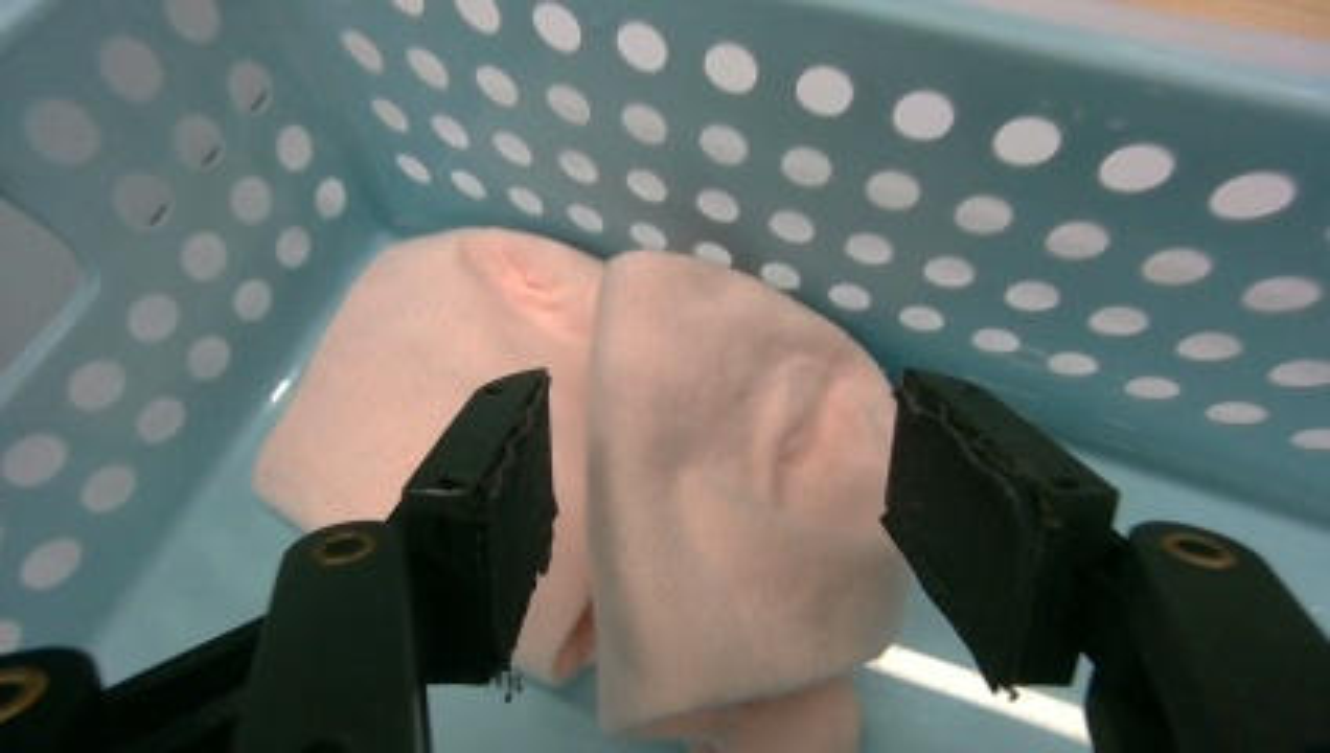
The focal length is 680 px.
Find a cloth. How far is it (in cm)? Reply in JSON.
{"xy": [723, 588], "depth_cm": 10.5}
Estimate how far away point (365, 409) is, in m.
0.139
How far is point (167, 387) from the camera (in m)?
0.133
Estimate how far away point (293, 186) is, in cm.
14.7
